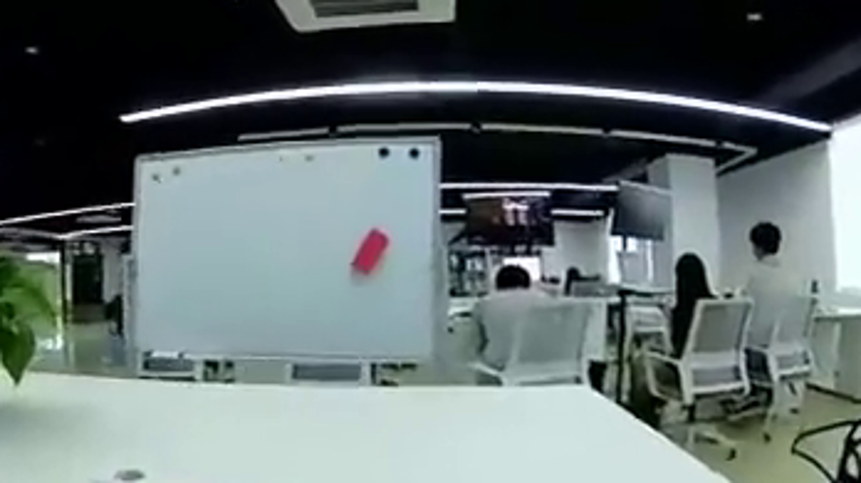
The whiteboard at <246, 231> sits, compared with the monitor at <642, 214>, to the left in the photo.
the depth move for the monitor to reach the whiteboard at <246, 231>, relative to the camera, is closer
